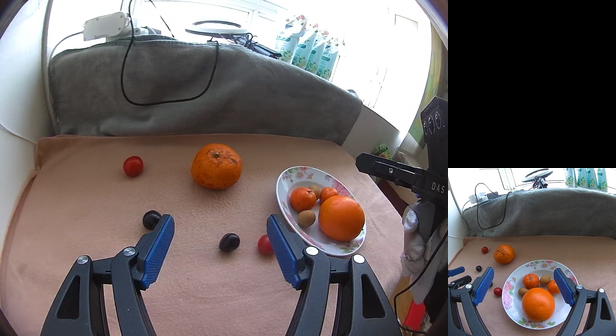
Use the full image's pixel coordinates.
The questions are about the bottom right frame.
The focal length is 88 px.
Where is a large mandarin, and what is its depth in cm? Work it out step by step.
Location: (504, 253)
Endpoints: (498, 263), (510, 246)
Apparent size = sqrt((510 - 498)^2 + (263 - 246)^2) = 21 px
Real size: about 7.1 cm
Distance from the camera = focal length * real size / apparent size = 88 * 7.1 / 21 = 29.8 cm
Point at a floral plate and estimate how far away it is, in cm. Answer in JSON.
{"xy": [508, 289], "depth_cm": 19.9}
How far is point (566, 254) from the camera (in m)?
0.260
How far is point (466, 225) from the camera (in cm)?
46.7
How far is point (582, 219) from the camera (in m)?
0.241
